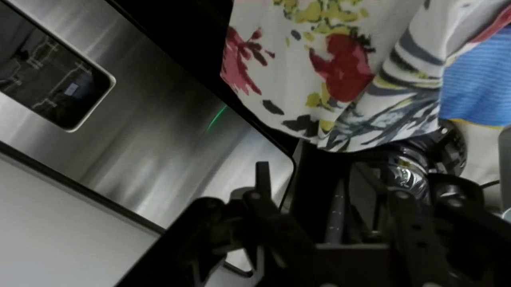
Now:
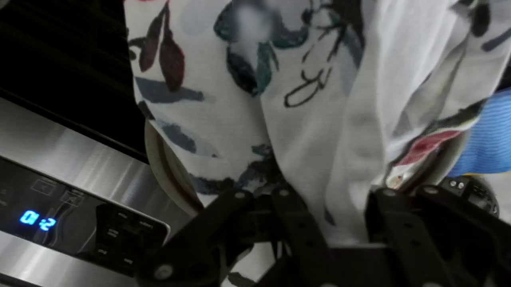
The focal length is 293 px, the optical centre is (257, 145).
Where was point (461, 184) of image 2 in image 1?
[445, 129]
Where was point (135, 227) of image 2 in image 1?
[69, 65]
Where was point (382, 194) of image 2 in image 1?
on the gripper
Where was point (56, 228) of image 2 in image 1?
out of view
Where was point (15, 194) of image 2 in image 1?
out of view
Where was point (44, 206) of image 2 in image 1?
out of view
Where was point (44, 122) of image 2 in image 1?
out of view
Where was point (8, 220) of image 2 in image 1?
out of view
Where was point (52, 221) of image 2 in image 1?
out of view
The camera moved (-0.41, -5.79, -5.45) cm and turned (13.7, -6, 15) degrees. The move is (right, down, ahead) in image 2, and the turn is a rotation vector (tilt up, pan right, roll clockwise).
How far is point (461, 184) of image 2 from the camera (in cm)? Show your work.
Match in image 1: (445, 129)
Lens distortion: small
Without the rotation = (445, 129) rotated by (-13.7, 6, -15) degrees = (488, 144)
Disparity in y = 144 - 184 = -40 px
Pixels from centre = 144 - 145 = -1 px
Depth = (focal length * move down - pixels from centre * move ahead) / disparity = (293 * (-5.79) - (-1) * (-5.45)) / (-40) = (-1696.47 - 5.45) / (-40) = -1701.92 / (-40) = 42.5 cm
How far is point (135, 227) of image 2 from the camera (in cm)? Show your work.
Match in image 1: (69, 65)
Lens distortion: small
Without the rotation = (69, 65) rotated by (-13.7, 6, -15) degrees = (108, 182)
Disparity in y = 182 - 227 = -45 px
Pixels from centre = 182 - 145 = 37 px
Depth = (focal length * move down - pixels from centre * move ahead) / disparity = (293 * (-5.79) - 37 * (-5.45)) / (-45) = (-1696.47 - (-201.65)) / (-45) = -1494.82 / (-45) = 33.2 cm
